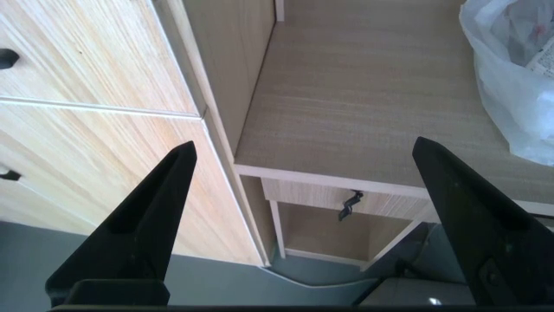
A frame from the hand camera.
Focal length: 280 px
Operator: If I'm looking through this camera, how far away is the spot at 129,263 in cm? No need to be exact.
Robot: 8
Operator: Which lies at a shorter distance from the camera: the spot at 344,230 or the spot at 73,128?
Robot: spot at 73,128
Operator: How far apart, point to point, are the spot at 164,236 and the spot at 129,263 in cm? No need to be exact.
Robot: 2
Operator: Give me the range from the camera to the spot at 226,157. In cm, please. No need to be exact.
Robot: 37
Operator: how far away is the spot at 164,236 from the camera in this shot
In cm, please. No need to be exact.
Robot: 10
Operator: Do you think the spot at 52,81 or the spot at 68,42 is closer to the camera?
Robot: spot at 68,42
